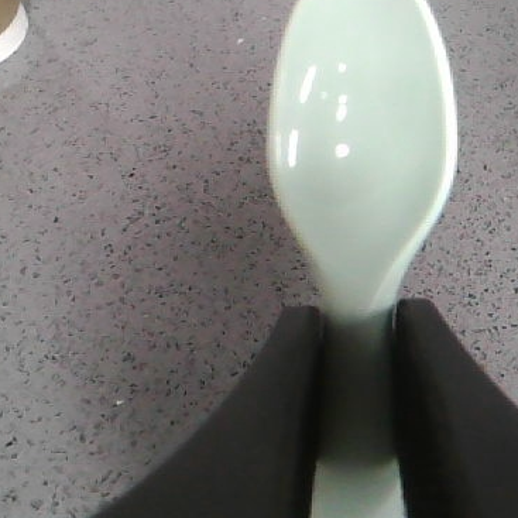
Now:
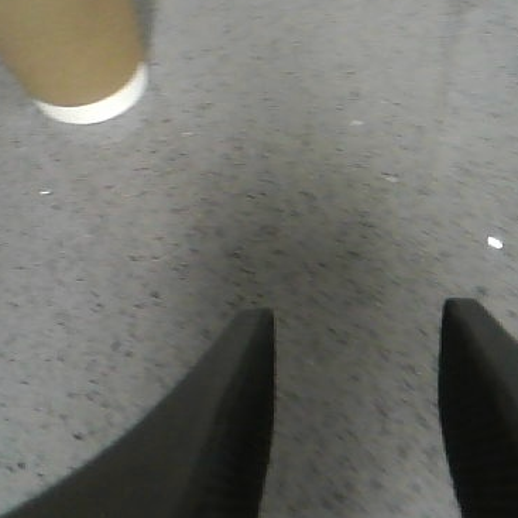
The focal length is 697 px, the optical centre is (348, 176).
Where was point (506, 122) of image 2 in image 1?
hidden
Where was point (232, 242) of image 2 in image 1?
[127, 162]
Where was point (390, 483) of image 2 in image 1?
hidden
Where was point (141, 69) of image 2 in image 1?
[21, 14]
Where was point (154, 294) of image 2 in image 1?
[57, 218]
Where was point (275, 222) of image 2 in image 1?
[168, 139]
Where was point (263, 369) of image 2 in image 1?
on the gripper
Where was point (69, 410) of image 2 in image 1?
out of view
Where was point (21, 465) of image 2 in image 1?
out of view
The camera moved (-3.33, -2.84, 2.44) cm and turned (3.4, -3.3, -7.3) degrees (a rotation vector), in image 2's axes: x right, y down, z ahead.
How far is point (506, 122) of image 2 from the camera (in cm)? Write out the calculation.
In image 1: hidden, so can't triangulate
Depth by eye ≈ 35.9 cm
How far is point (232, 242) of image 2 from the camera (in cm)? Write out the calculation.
In image 1: (127, 162)
Lens distortion: small
Corrected for the turn = (127, 162) rotated by (-3.4, 3.3, 7.3) degrees = (171, 178)
Shift in y = 178 − 242 = -64 px
Pixels from centre = 178 − 176 = 2 px
Depth = (focal length × move down − pixels from centre × move ahead) / shift = (697 × (-2.84) − 2 × 2.44) / (-64) = (-1979.48 − 4.88) / (-64) = -1984.36 / (-64) = 31.0 cm
